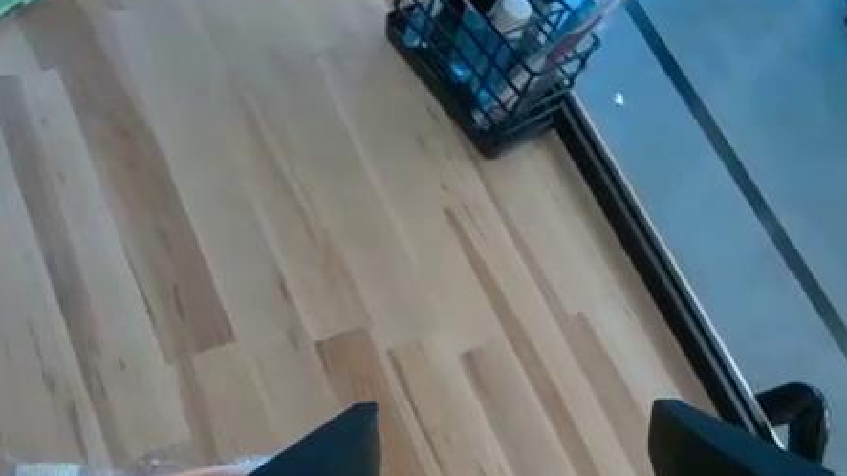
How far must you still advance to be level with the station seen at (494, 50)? About 419 millimeters along the axis.
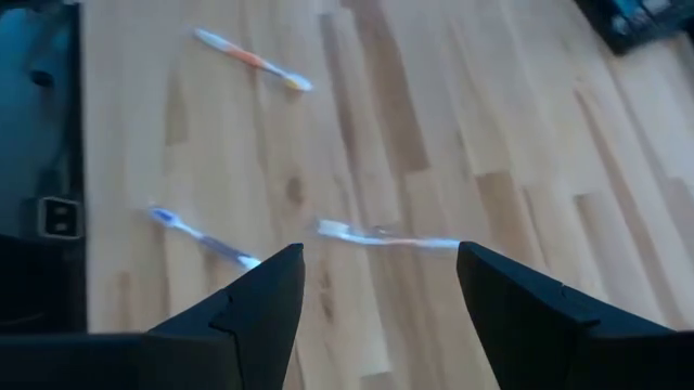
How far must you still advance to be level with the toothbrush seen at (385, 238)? About 239 millimeters along the axis.
